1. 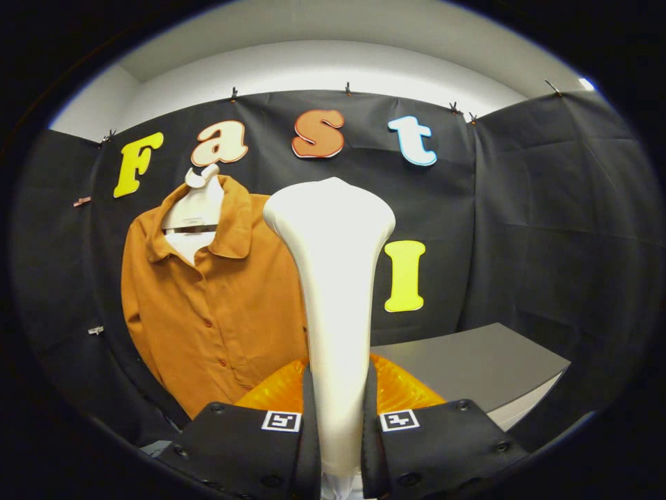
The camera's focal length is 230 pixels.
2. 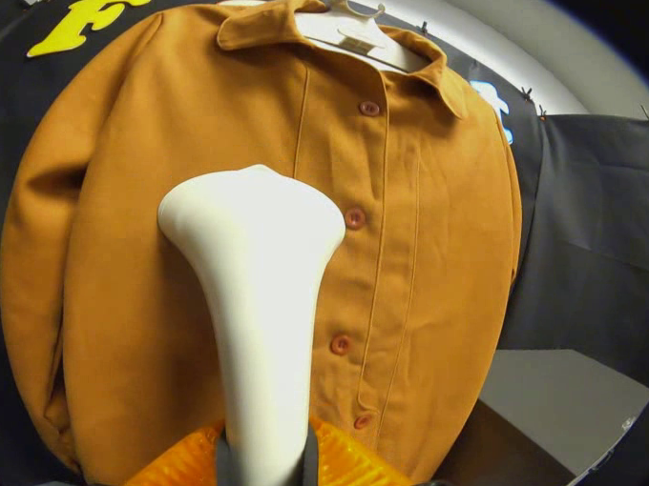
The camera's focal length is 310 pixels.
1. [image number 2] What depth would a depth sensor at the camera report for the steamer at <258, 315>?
4.2 inches
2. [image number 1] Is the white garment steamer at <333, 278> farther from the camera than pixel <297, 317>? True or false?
false
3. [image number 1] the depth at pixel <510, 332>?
16.7 inches
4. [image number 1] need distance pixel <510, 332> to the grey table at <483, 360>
6.9 inches
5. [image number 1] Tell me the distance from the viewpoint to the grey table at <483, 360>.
13.6 inches
